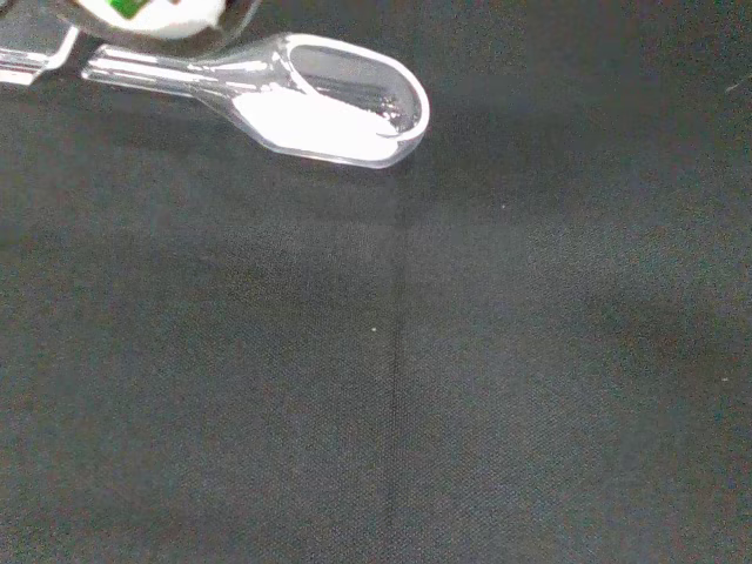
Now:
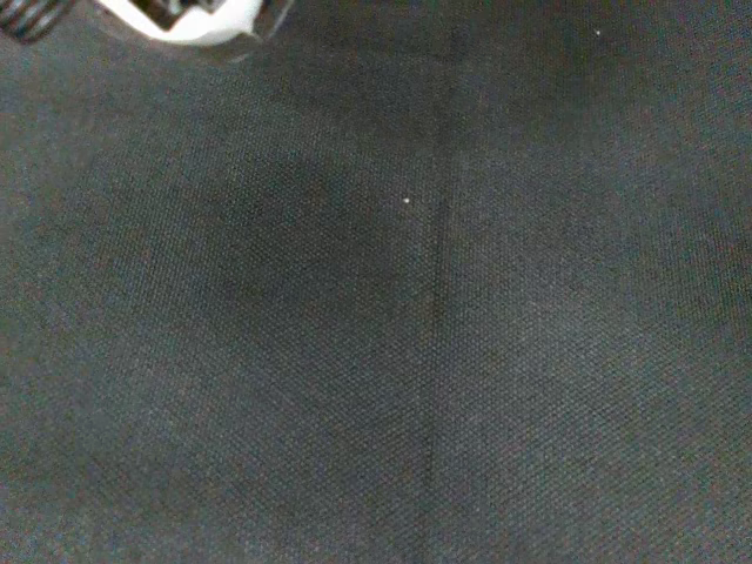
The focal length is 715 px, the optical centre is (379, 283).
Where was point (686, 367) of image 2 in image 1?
[560, 440]
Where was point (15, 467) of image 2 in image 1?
[117, 517]
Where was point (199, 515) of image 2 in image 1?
[241, 546]
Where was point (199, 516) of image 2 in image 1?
[241, 547]
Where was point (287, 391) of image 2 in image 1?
[296, 462]
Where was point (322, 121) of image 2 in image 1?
[315, 269]
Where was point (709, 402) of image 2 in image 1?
[574, 463]
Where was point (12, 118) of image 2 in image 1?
[98, 269]
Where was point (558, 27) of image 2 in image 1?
[477, 199]
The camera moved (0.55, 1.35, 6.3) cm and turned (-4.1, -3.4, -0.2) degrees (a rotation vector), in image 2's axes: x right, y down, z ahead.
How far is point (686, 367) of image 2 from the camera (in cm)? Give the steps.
In image 1: (560, 440)
Lens distortion: small
Without the rotation = (560, 440) rotated by (4.1, 3.4, 0.2) degrees = (603, 390)
Shift in x = 603 − 686 = -83 px
Pixels from centre = 603 − 379 = 224 px
Depth = (focal length × move right − pixels from centre × move ahead) / shift = (715 × 0.55 − 224 × 6.3) / (-83) = (393.25 − 1411.2) / (-83) = -1017.95 / (-83) = 12.3 cm
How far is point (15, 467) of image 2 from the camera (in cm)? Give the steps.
In image 1: (117, 517)
Lens distortion: small
Without the rotation = (117, 517) rotated by (4.1, 3.4, 0.2) degrees = (168, 457)
Shift in x = 168 − 15 = 153 px
Pixels from centre = 168 − 379 = -211 px
Depth = (focal length × move right − pixels from centre × move ahead) / shift = (715 × 0.55 − (-211) × 6.3) / 153 = (393.25 − (-1329.3)) / 153 = 1722.55 / 153 = 11.3 cm
